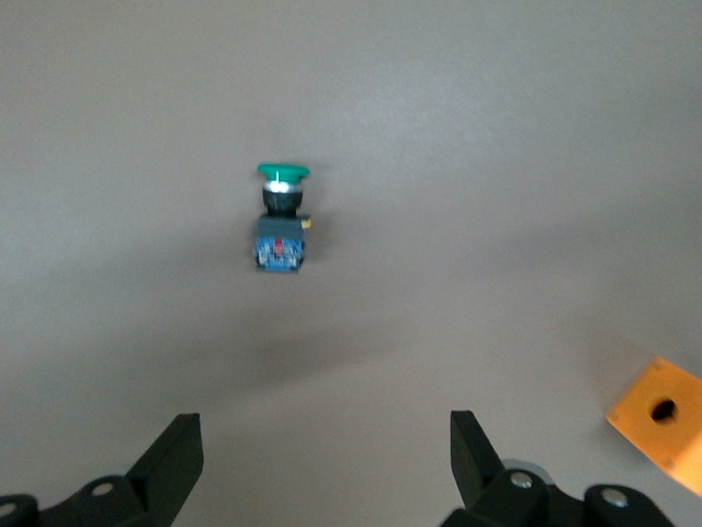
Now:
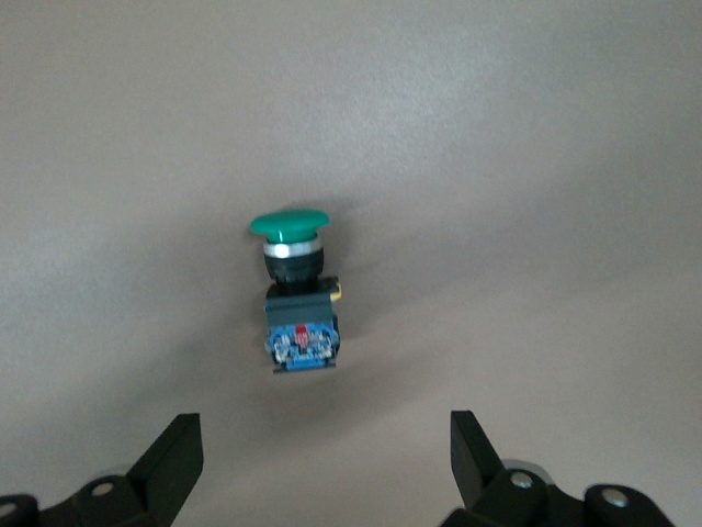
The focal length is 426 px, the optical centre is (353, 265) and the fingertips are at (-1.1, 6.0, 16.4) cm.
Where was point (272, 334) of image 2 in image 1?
[259, 241]
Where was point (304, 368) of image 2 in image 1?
[276, 271]
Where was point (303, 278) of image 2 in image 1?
[286, 208]
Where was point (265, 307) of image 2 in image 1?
[257, 225]
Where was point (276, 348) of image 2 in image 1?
[260, 253]
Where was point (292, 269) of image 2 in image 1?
[280, 201]
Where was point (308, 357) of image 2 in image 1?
[280, 264]
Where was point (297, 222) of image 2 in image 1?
[289, 169]
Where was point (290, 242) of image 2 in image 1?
[281, 181]
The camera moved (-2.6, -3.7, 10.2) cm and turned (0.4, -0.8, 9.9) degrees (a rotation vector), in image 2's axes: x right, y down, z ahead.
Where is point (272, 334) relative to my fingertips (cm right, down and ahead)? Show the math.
In image 1: (259, 241)
Lens distortion: small
With the camera's turn undone = (259, 241) rotated by (-0.4, 0.8, -9.9) degrees = (263, 260)
Shift in y = 260 − 334 = -74 px
Pixels from centre = 260 − 265 = -5 px
Depth = (focal length × move down − pixels from centre × move ahead) / shift = (426 × (-3.7) − (-5) × 10.2) / (-74) = (-1576.2 − (-51)) / (-74) = -1525.2 / (-74) = 20.6 cm
Right of the camera = (x − centre x) × depth / focal length = (272 − 353) × 20.6 / 426 = -3.9 cm
Down from the camera = (y − centre y) × depth / focal length = (334 − 265) × 20.6 / 426 = 3.3 cm
From the fingertips = (right, down, depth) − fingertips = (-3.9, 3.3, 20.6) − (-1.1, 6.0, 16.4) = (-2.8, -2.7, 4.2) cm
Between the fingers? no
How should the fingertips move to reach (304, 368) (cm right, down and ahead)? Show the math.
In image 1: (276, 271)
Lens distortion: small
With the camera's turn undone = (276, 271) rotated by (-0.4, 0.8, -9.9) degrees = (285, 287)
Shift in y = 287 − 368 = -81 px
Pixels from centre = 287 − 265 = 22 px
Depth = (focal length × move down − pixels from centre × move ahead) / shift = (426 × (-3.7) − 22 × 10.2) / (-81) = (-1576.2 − 224.4) / (-81) = -1800.6 / (-81) = 22.2 cm
Right of the camera = (x − centre x) × depth / focal length = (304 − 353) × 22.2 / 426 = -2.6 cm
Down from the camera = (y − centre y) × depth / focal length = (368 − 265) × 22.2 / 426 = 5.4 cm
From the fingertips = (right, down, depth) − fingertips = (-2.6, 5.4, 22.2) − (-1.1, 6.0, 16.4) = (-1.5, -0.6, 5.8) cm
Between the fingers? no
